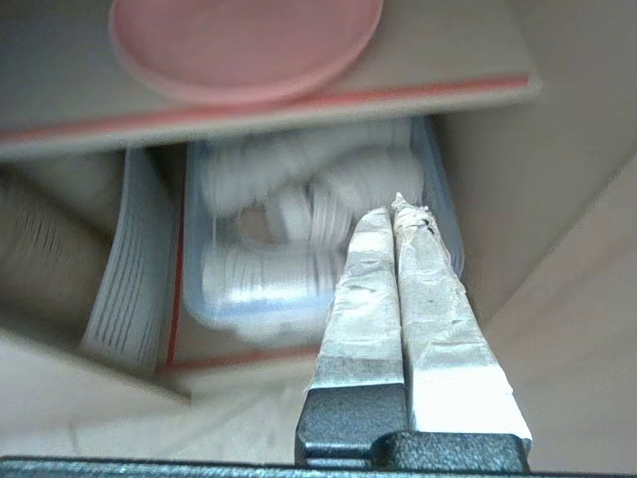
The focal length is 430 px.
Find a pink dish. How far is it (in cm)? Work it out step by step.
Location: (221, 52)
Edge pixels: (116, 52), (360, 52)
Span in the image = 360 - 116 = 244 px
Physical span ≈ 17.0 cm
Depth = focal length × physical span / span in the image = 430 × 17.0 / 244 = 30.0 cm
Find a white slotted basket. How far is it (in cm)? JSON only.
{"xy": [130, 306], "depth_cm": 53.6}
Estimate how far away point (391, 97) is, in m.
0.308
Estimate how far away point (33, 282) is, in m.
0.423
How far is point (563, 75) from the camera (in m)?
0.270
